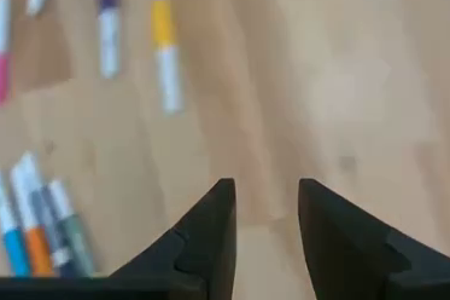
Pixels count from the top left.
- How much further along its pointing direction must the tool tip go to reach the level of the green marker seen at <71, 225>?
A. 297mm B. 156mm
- B
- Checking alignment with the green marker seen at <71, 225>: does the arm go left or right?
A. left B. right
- A
